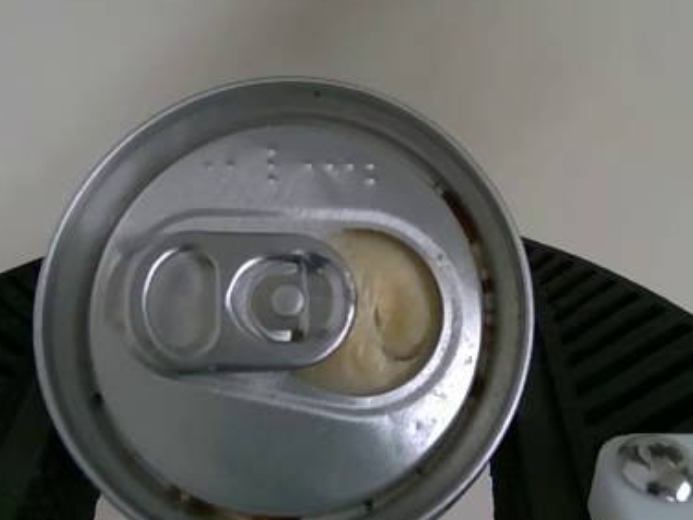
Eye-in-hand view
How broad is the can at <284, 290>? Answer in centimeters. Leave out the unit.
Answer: 6.3
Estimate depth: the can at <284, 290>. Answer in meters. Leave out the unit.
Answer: 0.089
